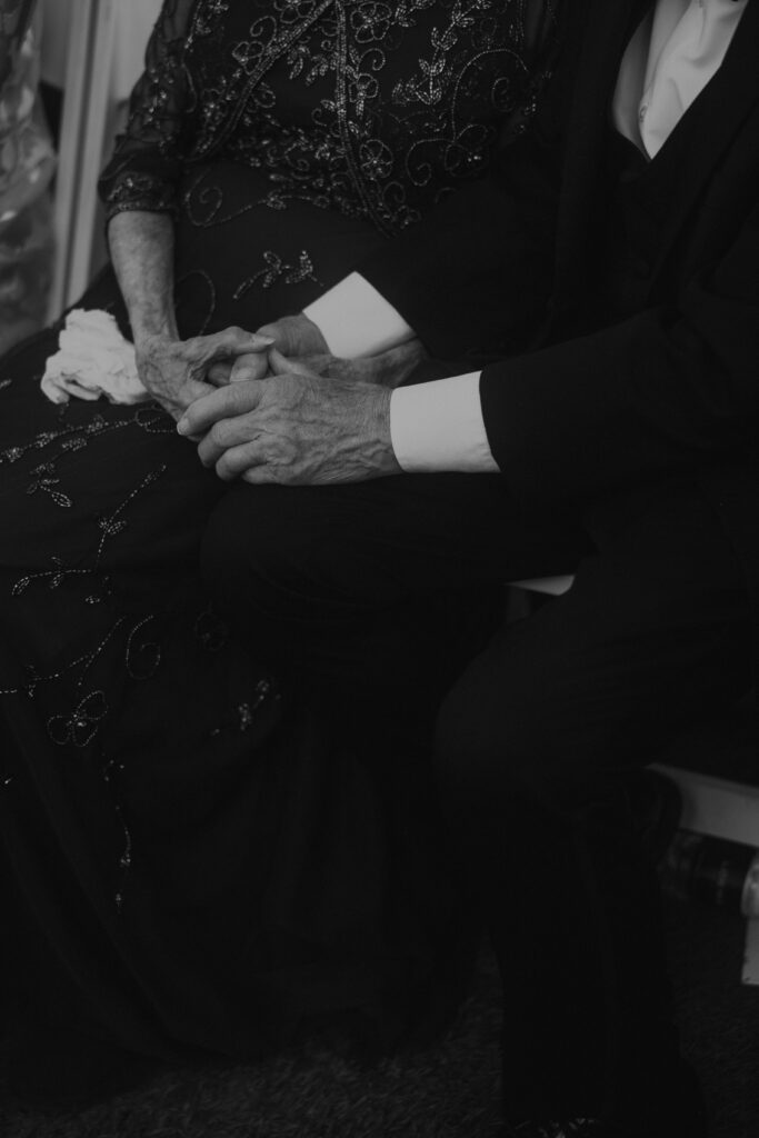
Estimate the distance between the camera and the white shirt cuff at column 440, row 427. 1.60 metres
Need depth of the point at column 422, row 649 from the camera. 1.72 metres
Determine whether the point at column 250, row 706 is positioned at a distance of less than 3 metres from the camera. yes
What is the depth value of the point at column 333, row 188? 1.87 metres
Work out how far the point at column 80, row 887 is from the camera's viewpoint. 1.67 metres
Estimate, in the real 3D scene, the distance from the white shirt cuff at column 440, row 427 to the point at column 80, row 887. 0.51 metres
